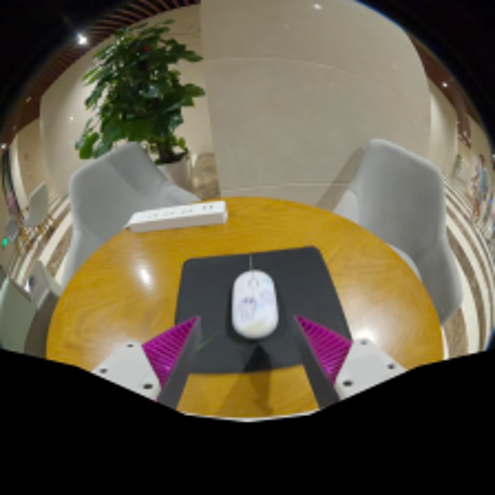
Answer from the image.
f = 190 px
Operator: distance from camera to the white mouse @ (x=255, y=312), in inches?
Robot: 9.2 inches.
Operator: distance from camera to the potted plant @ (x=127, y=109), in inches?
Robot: 34.3 inches.
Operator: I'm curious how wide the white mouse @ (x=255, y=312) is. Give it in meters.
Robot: 0.055 meters.
